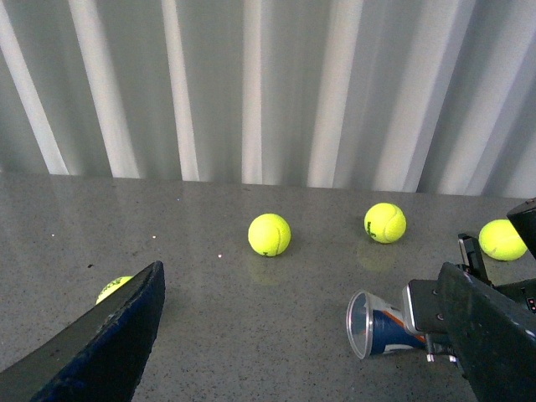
[request] Work out how far left or right the fuzzy yellow-green tennis ball at [269, 234] is from the claw. Report lengths in metres. Use a full sentence.
[reply] Taken left-right from the claw, the fuzzy yellow-green tennis ball at [269, 234] is located 0.006 m to the left.
[request] How much reach is still needed along the approach axis to get level with the fuzzy yellow-green tennis ball at [269, 234]? Report lengths in metres. Use a full sentence.
[reply] The forward distance from the fingertips along the gripper's axis to the fuzzy yellow-green tennis ball at [269, 234] is 0.342 m.
